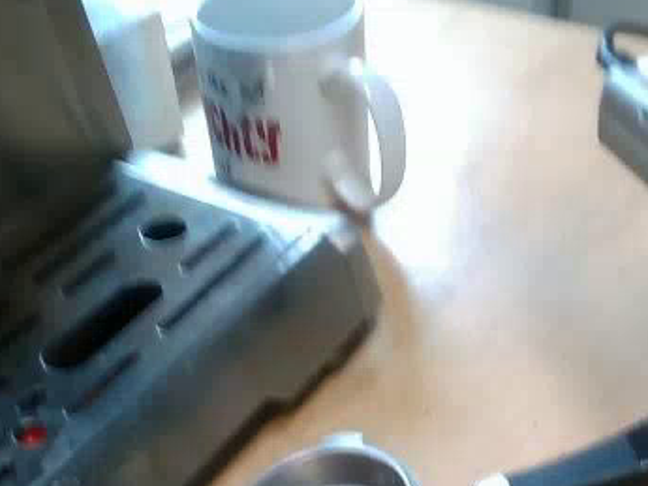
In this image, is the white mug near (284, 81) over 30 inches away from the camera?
no
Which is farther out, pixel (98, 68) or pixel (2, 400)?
pixel (98, 68)
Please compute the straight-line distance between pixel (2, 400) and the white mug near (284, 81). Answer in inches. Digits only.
7.9
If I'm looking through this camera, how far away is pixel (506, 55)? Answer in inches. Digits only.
27.0
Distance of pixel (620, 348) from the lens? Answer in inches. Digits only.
18.5
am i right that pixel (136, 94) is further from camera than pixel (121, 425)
yes
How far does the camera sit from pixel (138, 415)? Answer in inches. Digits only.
15.0
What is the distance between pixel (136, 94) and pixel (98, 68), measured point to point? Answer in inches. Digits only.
3.6
